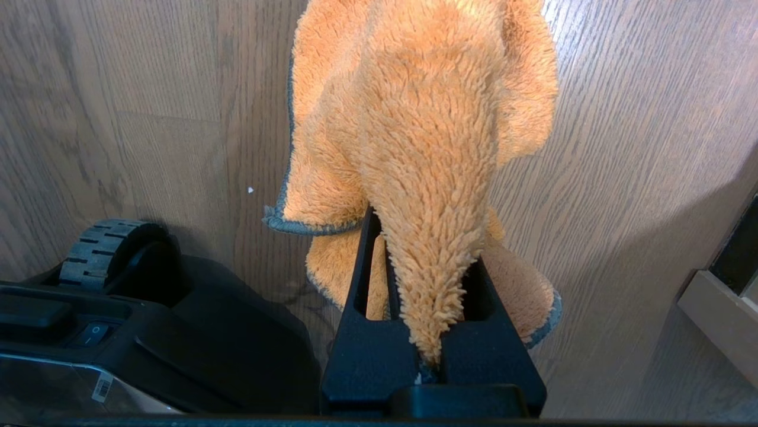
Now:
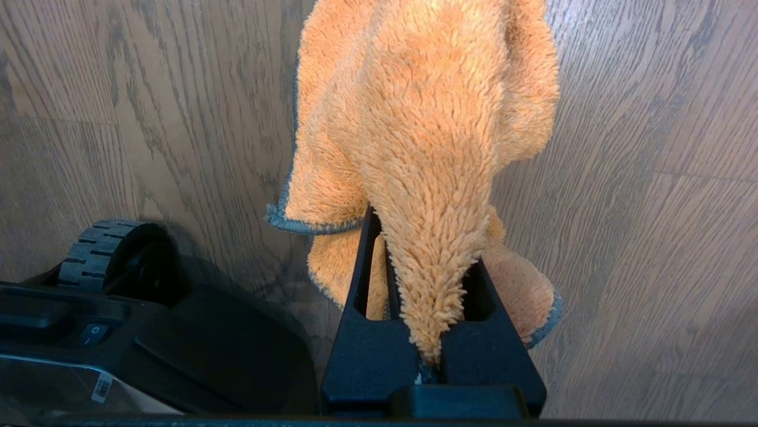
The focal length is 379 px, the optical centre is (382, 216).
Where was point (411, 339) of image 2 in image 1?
on the gripper
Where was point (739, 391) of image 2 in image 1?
[555, 374]
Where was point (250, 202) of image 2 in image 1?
[53, 166]
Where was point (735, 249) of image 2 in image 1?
[515, 223]
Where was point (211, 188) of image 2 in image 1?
[13, 151]
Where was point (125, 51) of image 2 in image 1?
out of view
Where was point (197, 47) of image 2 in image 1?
out of view
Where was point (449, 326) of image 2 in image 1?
on the gripper
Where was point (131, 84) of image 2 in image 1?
out of view
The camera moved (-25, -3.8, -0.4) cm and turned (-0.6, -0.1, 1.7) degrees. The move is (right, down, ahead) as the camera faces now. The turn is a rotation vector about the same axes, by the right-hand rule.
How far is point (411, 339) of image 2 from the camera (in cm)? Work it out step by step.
Same point in image 1: it moves with the camera, so can't triangulate
Depth: about 8.0 cm
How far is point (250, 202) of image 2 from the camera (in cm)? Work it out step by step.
Same point in image 1: (53, 166)
Lens distortion: too large to triangulate
Depth: about 47.0 cm
